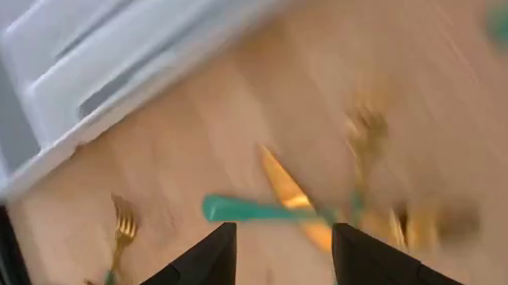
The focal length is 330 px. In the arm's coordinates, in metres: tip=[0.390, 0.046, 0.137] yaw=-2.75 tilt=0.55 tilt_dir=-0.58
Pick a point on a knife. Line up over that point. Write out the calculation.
Knife: pixel (287, 191)
Where the gripper would land: (338, 223)
Offset right in the picture ≈ -0.036 m
Offset up in the picture ≈ 0.023 m
Picture right, in the arm's axes = (cos(yaw), sin(yaw)) = (cos(-2.75), sin(-2.75)) = (-0.924, -0.382)
Picture up, in the arm's axes = (-sin(yaw), cos(yaw)) = (0.382, -0.924)
Move = offset right · picture right + offset up · picture up = -0.036 · (-0.924, -0.382) + 0.023 · (0.382, -0.924) = (0.042, -0.008) m
Target = tip + move = (0.390, 0.046) + (0.042, -0.008) = (0.432, 0.038) m
Length of the move = √(0.042² + (-0.008)²) = 0.043 m
Lined up before moving (within 0.02 m)? 0.043 ≥ 0.02, so no
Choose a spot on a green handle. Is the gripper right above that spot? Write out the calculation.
Green handle: pixel (241, 209)
Where the gripper would land: (338, 223)
Offset right in the picture ≈ -0.073 m
Offset up in the picture ≈ 0.011 m
Picture right, in the arm's axes = (cos(yaw), sin(yaw)) = (cos(-2.75), sin(-2.75)) = (-0.924, -0.382)
Picture up, in the arm's axes = (-sin(yaw), cos(yaw)) = (0.382, -0.924)
Move = offset right · picture right + offset up · picture up = -0.073 · (-0.924, -0.382) + 0.011 · (0.382, -0.924) = (0.072, 0.018) m
Target = tip + move = (0.390, 0.046) + (0.072, 0.018) = (0.462, 0.064) m
Length of the move = √(0.072² + 0.018²) = 0.074 m
Lined up (within 0.02 m)? 0.074 ≥ 0.02, so no
